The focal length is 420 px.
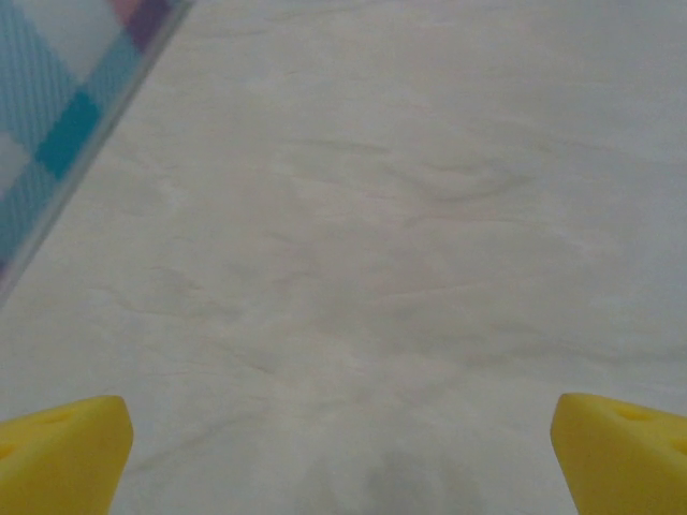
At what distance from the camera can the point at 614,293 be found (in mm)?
236

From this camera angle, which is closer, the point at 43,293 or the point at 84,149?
the point at 43,293

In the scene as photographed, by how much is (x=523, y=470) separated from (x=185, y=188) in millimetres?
277

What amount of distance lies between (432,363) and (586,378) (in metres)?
0.079

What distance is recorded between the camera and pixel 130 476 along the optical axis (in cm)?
22.3

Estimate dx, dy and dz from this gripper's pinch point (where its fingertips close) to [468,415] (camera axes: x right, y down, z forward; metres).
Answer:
(0.067, 0.046, 0.124)

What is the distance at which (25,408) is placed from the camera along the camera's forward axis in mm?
248

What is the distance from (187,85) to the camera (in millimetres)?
363

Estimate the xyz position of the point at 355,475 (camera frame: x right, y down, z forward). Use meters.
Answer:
(0.009, 0.109, 0.211)

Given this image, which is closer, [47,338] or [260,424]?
[260,424]

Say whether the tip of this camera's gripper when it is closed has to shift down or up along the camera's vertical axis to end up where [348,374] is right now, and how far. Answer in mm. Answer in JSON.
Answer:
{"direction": "down", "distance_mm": 29}

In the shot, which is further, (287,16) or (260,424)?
(287,16)

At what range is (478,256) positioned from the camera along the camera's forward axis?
10.11 inches

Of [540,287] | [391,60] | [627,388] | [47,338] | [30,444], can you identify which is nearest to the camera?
[30,444]

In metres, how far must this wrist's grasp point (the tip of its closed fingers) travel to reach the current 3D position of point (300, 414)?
0.145

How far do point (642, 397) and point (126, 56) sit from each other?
1.756 ft

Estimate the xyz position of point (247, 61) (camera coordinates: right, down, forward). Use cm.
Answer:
(-7.9, -17.3, 36.8)

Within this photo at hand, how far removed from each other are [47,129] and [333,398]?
13.94 inches

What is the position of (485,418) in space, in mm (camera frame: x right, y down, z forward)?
(76, 82, 215)

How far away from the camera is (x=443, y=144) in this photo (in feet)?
0.983

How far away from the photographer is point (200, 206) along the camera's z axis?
0.985 ft

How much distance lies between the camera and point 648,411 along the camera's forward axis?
0.080 m

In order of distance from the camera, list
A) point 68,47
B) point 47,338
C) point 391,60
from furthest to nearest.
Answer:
point 68,47, point 391,60, point 47,338

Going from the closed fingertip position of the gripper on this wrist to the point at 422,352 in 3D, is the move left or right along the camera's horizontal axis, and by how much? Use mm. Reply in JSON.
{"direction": "right", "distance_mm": 47}

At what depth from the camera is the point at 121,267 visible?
28.5 cm

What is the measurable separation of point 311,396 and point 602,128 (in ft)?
0.868

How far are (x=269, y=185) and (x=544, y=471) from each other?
23.7 cm
